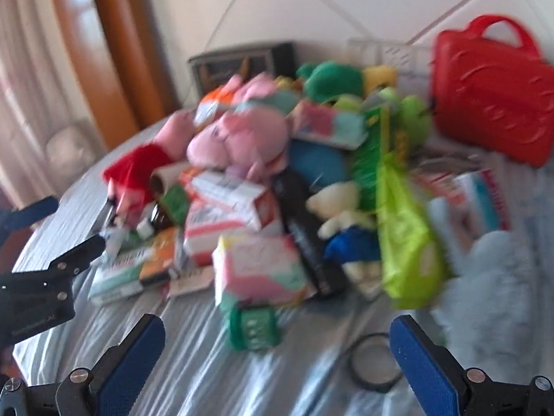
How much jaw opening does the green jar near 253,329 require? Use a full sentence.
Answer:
The green jar near 253,329 measures 4.9 centimeters across.
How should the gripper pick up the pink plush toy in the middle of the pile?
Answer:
Close gently around its soft body and lift it slowly so the things around it don't topple.
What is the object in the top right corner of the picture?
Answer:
A red case with a handle
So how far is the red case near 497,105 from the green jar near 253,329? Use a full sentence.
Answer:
A straight line from the red case near 497,105 to the green jar near 253,329 would be 55.7 centimeters long.
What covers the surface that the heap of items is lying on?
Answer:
A shiny, wrinkled, silvery-grey covering
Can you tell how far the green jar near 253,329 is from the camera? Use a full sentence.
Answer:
Looking through the camera, the green jar near 253,329 is about 24.0 centimeters away.
